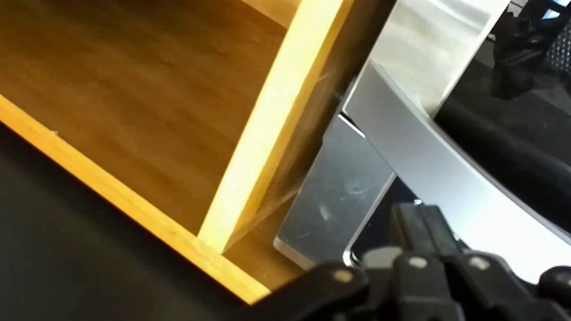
(1) When you look at this photo, can you tell me which of the two, point x=457, y=32 or point x=169, y=131, is positioned farther away from the camera that took it?
Solution: Farther: point x=169, y=131
(2) Please compare point x=250, y=64 and point x=320, y=115 and say which is nearer to the camera.
Solution: Point x=320, y=115 is closer.
(3) camera to point x=409, y=87 distance pls
I need it in cm.
Solution: Point x=409, y=87 sits about 25.6 centimeters away.
(4) Quick check: how far is point x=457, y=32 from point x=250, y=64? I need it in cm.
Solution: Around 37.8 centimeters, point to point.
(5) Depth reading at point x=355, y=125? I need it in cm.
Solution: That's 27.0 centimeters.
(6) Taking depth into account, what's the distance between point x=320, y=115 and point x=332, y=47? I need it in cm.
Solution: Roughly 6.9 centimeters in a straight line.
